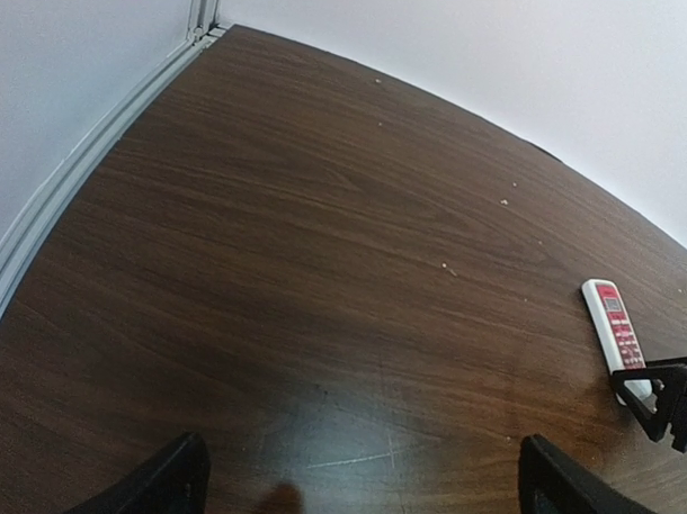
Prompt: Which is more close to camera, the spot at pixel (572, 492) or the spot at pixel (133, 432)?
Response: spot at pixel (572, 492)

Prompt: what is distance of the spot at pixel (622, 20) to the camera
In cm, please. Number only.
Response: 34.3

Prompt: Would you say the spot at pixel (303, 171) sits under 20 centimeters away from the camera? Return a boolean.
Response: False

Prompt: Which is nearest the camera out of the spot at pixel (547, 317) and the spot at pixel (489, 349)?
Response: spot at pixel (489, 349)

